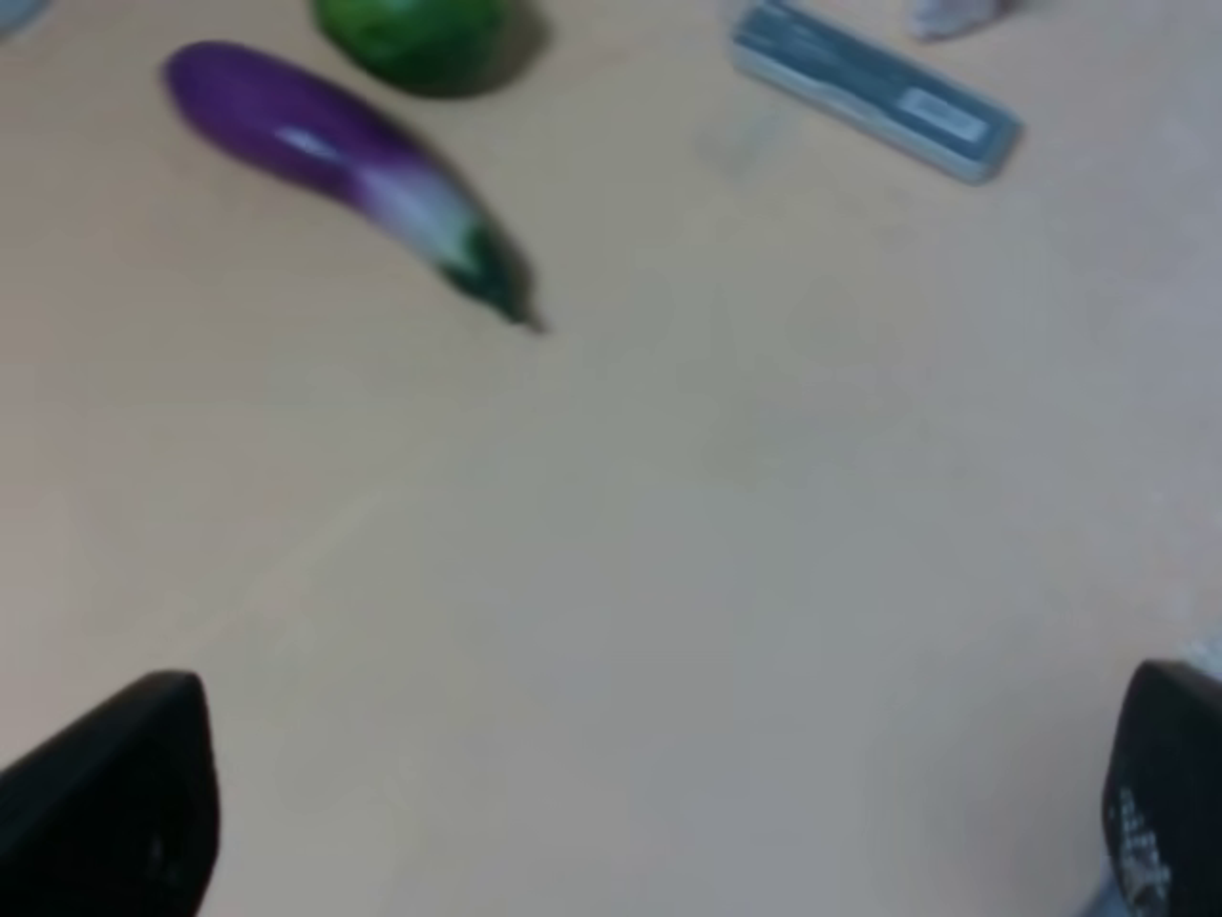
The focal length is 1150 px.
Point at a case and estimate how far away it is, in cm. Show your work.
Position in the image: (877, 92)
Opposite edges: (854, 125), (890, 53)
Apparent span = √((890 − 854)² + (125 − 53)²) = 80 px
True span ≈ 3.3 cm
Depth = focal length × true span / apparent span = 1150 × 3.3 / 80 = 47.4 cm
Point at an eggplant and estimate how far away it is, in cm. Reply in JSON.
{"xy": [346, 161], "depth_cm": 47.1}
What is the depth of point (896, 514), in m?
0.446
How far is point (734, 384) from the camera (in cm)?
46.6
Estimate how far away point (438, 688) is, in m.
0.437
